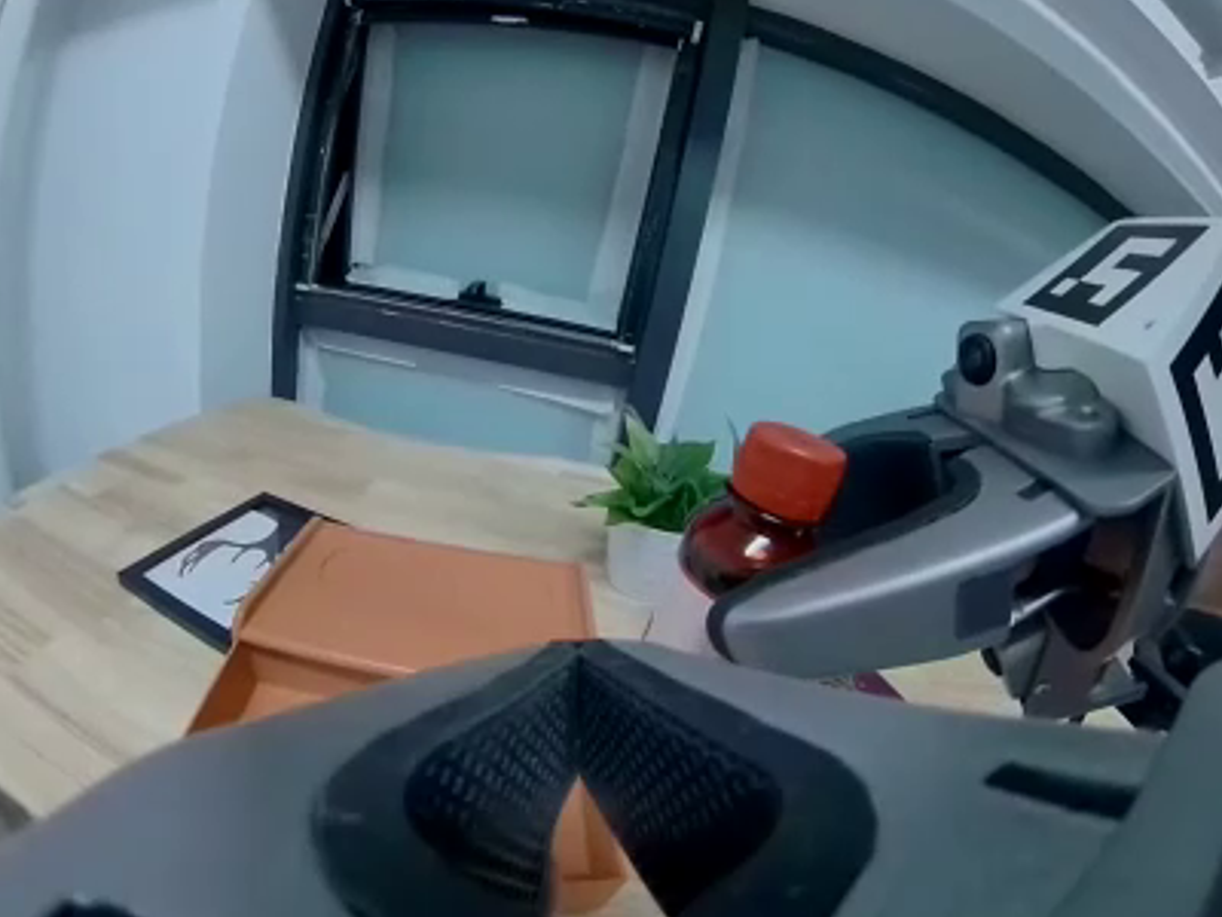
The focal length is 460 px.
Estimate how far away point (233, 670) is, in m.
0.24
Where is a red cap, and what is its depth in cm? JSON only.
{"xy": [789, 472], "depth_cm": 11.9}
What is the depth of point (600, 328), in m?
1.20
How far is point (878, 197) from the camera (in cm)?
98.4
